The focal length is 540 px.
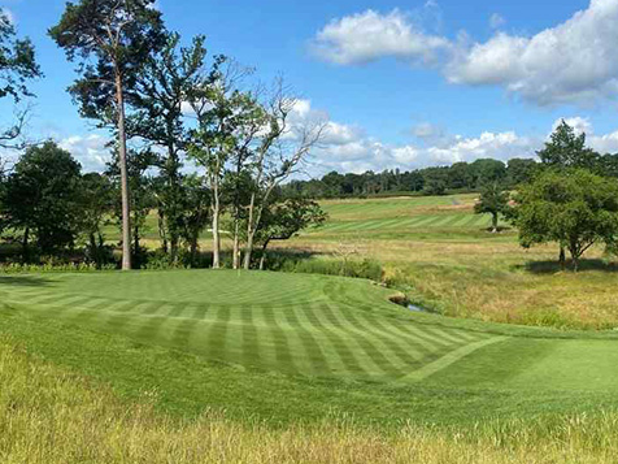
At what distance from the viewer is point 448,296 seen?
3559 cm

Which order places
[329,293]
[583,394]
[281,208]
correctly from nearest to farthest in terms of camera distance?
[583,394] < [329,293] < [281,208]

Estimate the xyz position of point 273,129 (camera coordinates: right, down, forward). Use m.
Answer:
(-2.86, -8.23, 43.29)

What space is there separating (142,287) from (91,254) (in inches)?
743

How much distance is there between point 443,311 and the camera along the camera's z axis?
31.8 metres

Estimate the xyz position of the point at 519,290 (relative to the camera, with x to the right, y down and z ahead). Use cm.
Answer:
(1495, 413, 3848)

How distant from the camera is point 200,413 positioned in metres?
8.10

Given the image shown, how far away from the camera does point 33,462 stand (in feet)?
15.9

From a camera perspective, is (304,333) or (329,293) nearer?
(304,333)

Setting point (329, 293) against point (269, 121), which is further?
point (269, 121)

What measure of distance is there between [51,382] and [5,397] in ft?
3.37

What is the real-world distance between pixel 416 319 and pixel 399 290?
13.4m

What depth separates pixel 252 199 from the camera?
44.3 meters

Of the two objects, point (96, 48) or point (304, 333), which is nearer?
point (304, 333)

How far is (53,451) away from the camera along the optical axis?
520 centimetres

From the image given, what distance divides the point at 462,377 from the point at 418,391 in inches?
86.2

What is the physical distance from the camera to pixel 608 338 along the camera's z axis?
1728cm

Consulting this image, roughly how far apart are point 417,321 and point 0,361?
52.0 feet

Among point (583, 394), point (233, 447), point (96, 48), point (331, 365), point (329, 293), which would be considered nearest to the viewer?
point (233, 447)

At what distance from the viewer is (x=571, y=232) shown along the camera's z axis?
44.9m

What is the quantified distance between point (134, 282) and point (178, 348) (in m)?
17.0

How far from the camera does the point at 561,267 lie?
153 feet

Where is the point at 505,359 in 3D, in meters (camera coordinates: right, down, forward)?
(5.01, 3.24, 13.88)
